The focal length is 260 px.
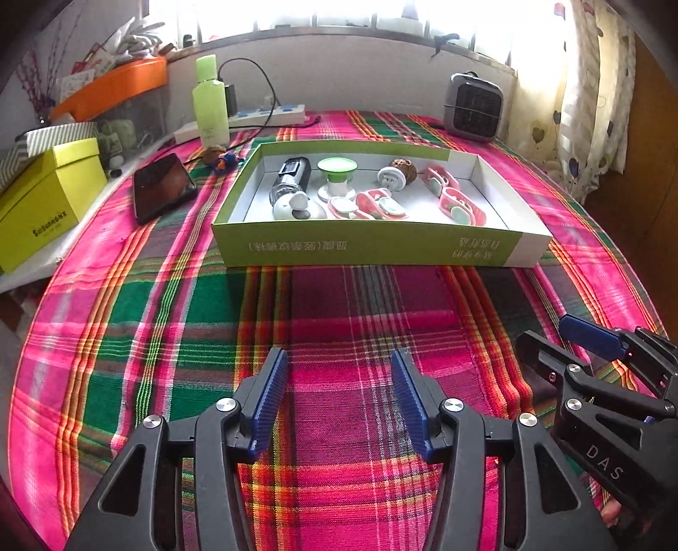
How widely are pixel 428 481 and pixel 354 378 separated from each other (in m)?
0.063

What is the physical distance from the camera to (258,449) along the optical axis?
0.214 ft

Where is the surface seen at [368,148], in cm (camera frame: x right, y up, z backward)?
(3.1, 14.4, -24.0)

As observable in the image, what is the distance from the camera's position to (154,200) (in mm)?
216

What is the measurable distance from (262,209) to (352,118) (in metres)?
0.360

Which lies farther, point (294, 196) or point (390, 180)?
point (390, 180)

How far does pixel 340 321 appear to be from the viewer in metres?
0.144

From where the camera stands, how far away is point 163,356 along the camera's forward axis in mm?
123

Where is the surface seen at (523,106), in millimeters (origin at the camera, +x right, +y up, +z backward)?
(532, 523, -469)

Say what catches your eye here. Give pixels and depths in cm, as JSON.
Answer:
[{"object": "green-topped cup", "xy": [337, 168], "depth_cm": 19.7}, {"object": "dark cylinder", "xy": [290, 176], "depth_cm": 20.2}, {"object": "power strip", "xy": [263, 114], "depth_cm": 37.4}, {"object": "brown ball", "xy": [405, 168], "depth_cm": 22.3}, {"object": "white round gadget", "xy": [297, 206], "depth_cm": 17.2}, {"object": "black phone", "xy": [163, 187], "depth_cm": 23.2}]

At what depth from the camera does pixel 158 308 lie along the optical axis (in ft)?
0.473

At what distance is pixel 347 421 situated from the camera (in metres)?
0.109

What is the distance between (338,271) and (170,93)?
2.227ft

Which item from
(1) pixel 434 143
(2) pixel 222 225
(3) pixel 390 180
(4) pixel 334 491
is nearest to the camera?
(4) pixel 334 491

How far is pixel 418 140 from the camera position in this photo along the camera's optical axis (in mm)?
354

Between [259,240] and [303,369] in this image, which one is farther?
[259,240]

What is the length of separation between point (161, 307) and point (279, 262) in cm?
8.8

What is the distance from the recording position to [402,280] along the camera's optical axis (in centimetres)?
16.3
